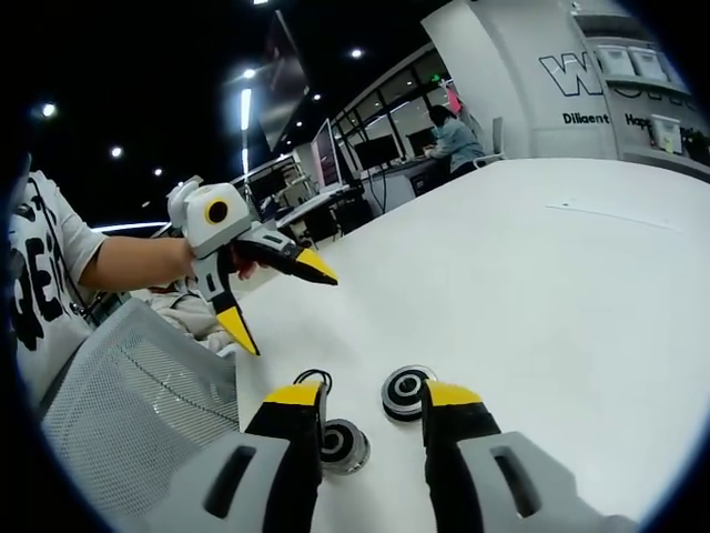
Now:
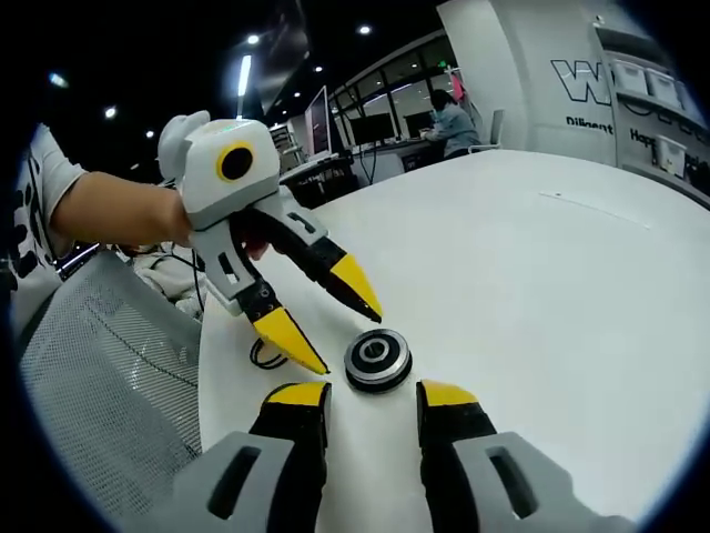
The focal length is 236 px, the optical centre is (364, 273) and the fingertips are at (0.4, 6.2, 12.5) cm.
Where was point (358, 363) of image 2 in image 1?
[394, 397]
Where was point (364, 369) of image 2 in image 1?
[399, 402]
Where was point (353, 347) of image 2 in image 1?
[388, 383]
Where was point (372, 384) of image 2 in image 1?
[407, 414]
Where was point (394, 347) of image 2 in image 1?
[424, 379]
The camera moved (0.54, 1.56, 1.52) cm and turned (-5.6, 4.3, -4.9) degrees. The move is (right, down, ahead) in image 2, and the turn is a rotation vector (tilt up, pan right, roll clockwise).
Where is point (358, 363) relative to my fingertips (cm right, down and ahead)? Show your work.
Match in image 1: (394, 397)
Lens distortion: small
Without the rotation = (394, 397) rotated by (5.6, -4.3, 4.9) degrees = (366, 370)
Disparity in x = 366 − 358 = 8 px, too small to triangulate
Depth by eye ≈ 13.8 cm
Right of the camera ≈ -0.3 cm
Down from the camera ≈ 5.6 cm
From the fingertips = (right, down, depth) − fingertips = (-0.3, 5.6, 13.8) − (0.4, 6.2, 12.5) = (-0.7, -0.6, 1.3) cm
Between the fingers? maybe
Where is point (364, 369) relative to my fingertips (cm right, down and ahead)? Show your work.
Match in image 1: (399, 402)
Lens distortion: too large to triangulate
Depth by eye ≈ 13.4 cm
Right of the camera ≈ 0.0 cm
Down from the camera ≈ 5.8 cm
From the fingertips = (right, down, depth) − fingertips = (0.0, 5.8, 13.4) − (0.4, 6.2, 12.5) = (-0.4, -0.4, 0.9) cm
Between the fingers? maybe
